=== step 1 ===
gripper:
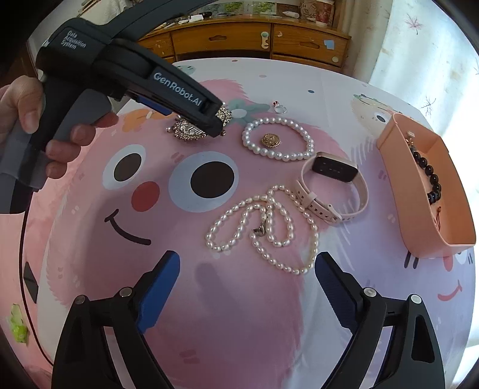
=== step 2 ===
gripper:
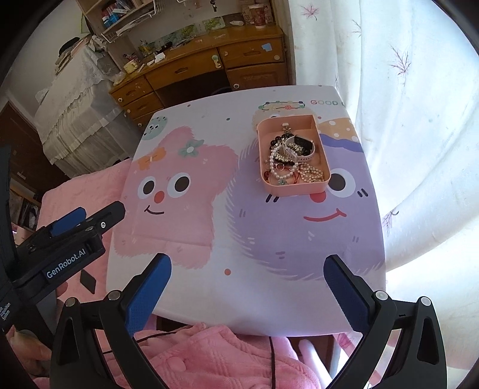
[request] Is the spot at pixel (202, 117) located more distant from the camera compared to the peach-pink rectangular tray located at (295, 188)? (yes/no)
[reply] Yes.
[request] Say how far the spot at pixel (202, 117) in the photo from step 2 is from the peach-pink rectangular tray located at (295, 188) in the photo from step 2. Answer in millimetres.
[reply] About 379 millimetres.
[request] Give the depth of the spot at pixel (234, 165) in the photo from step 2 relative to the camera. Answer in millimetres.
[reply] About 414 millimetres.
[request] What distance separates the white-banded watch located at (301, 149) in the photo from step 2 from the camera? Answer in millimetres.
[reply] About 375 millimetres.
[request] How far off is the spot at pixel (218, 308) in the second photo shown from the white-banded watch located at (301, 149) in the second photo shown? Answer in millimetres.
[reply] About 367 millimetres.
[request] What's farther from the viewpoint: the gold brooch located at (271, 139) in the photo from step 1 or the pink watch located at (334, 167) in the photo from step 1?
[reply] The gold brooch.
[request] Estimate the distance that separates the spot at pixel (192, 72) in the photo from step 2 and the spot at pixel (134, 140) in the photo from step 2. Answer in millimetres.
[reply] About 854 millimetres.
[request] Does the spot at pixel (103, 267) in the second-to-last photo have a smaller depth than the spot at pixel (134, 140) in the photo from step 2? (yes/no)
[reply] Yes.
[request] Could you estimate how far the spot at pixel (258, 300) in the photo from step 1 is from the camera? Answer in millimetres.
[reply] About 123 millimetres.
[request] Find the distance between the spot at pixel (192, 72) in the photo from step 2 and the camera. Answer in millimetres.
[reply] About 846 millimetres.
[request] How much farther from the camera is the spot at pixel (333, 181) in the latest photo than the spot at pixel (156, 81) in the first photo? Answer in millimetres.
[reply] 276 millimetres.
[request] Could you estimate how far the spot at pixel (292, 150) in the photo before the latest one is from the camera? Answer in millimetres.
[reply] About 184 millimetres.
